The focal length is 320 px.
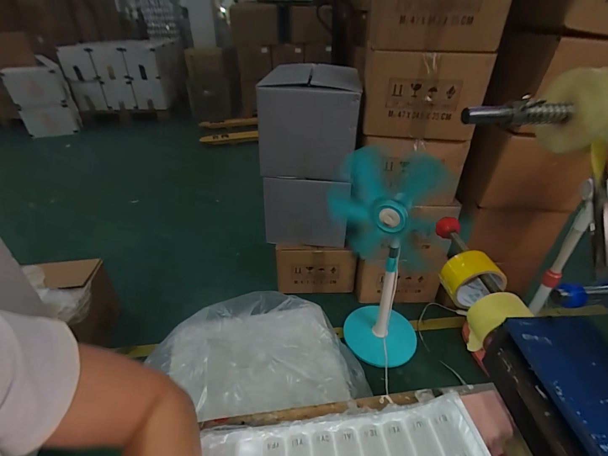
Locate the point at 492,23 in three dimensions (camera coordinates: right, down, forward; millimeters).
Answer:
(504, -544, 851)

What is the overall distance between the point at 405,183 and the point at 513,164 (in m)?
0.336

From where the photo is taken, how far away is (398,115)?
3.303 feet

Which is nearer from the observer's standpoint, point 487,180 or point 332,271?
point 487,180

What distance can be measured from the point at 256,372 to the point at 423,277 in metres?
0.802

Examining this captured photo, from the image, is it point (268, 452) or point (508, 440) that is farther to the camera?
point (508, 440)

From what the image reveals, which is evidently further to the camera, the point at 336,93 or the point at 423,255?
the point at 423,255

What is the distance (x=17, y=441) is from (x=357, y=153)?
3.369 feet

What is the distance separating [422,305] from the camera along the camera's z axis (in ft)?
4.619

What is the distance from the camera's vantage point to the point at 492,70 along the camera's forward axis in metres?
0.914

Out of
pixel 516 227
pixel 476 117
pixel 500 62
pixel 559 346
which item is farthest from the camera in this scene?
pixel 516 227

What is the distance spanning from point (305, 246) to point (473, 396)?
3.024 ft

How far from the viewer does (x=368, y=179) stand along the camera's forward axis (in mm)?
1184

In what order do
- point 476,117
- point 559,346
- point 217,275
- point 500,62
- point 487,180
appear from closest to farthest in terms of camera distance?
point 476,117 → point 559,346 → point 500,62 → point 487,180 → point 217,275

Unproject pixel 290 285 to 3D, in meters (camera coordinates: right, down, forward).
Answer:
(-0.063, 0.262, 1.454)

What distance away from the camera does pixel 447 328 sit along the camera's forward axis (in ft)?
4.235

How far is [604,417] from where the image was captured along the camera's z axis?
0.975ft

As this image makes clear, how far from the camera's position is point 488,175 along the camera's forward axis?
1.076 meters

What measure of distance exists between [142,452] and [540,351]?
1.319 feet

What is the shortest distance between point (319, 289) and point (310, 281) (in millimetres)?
59

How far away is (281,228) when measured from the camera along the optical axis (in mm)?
1798

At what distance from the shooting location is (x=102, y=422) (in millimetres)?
243

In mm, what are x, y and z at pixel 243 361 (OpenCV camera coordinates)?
(-158, 350, 834)
